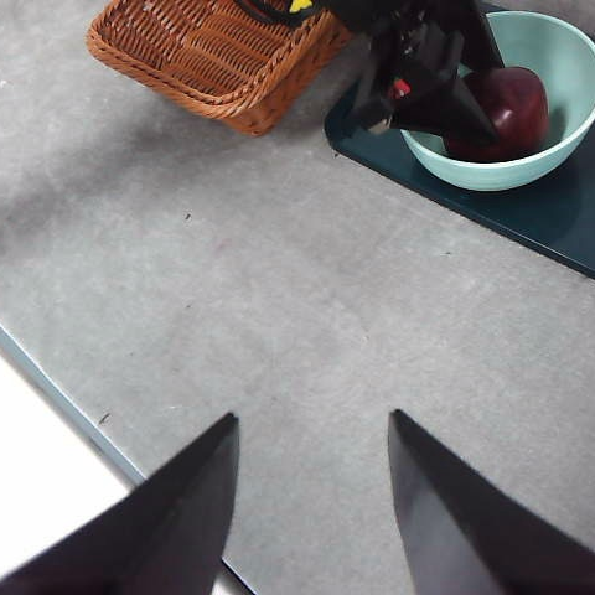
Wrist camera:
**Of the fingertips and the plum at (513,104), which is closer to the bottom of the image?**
the fingertips

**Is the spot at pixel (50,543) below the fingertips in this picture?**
yes

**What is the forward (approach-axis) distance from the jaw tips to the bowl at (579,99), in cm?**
around 25.0 cm

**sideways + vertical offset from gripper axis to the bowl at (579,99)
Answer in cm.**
16.0 cm to the right, 6.0 cm up

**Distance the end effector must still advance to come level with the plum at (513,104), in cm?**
around 23.0 cm

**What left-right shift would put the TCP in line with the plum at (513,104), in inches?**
4.5 in to the right

